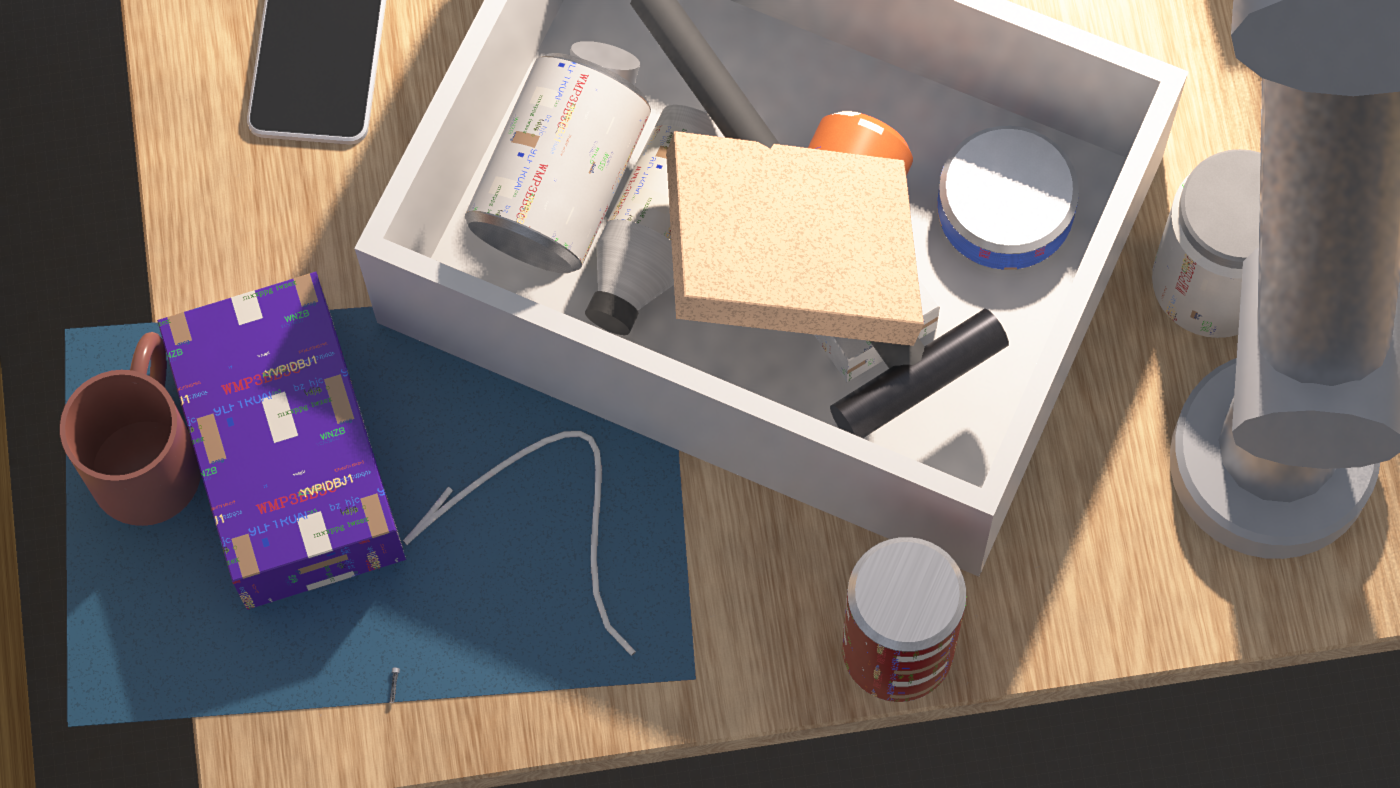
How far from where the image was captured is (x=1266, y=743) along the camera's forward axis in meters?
2.521

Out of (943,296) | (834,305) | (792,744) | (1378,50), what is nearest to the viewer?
(1378,50)

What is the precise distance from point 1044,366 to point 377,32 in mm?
497

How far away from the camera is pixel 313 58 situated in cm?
201.7

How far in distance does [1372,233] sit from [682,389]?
0.459 meters

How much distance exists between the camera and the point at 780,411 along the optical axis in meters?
1.813

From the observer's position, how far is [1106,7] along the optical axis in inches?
79.93

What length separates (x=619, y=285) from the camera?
6.302 ft

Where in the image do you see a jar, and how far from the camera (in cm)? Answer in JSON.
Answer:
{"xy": [1209, 243], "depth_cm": 184.2}

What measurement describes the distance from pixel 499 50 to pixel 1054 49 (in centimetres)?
33.4

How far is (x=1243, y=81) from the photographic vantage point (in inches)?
79.19

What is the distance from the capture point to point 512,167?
1826 mm

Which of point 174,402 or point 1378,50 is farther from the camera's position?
point 174,402

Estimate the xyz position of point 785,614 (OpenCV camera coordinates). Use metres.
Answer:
(0.051, 0.131, 1.898)

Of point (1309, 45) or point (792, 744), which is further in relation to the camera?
point (792, 744)

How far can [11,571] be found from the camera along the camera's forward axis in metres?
2.557

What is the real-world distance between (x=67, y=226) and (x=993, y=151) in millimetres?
1021

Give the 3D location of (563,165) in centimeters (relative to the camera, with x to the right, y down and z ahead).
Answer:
(-7.8, -13.0, 182.3)
